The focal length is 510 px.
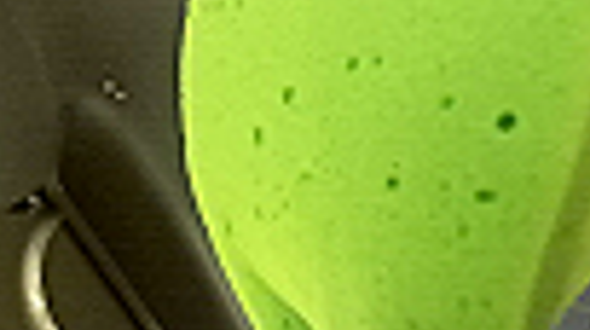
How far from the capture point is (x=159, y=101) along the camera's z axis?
31.5 cm

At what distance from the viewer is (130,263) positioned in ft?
1.037

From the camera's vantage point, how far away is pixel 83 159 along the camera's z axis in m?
0.315

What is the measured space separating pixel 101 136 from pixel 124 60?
0.163ft

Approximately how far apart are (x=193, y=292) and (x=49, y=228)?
96 mm

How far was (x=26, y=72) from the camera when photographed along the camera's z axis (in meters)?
0.375

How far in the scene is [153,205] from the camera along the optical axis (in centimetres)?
32.4

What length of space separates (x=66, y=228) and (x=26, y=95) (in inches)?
5.21

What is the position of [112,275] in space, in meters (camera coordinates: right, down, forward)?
(-0.112, 0.067, 0.313)

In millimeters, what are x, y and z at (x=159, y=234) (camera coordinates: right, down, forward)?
(-86, 44, 323)

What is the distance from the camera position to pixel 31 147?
0.390 m

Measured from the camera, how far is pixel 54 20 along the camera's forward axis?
12.63 inches

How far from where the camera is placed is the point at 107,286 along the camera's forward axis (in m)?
0.314

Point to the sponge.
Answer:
(425,124)

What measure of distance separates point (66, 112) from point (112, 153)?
0.044 m
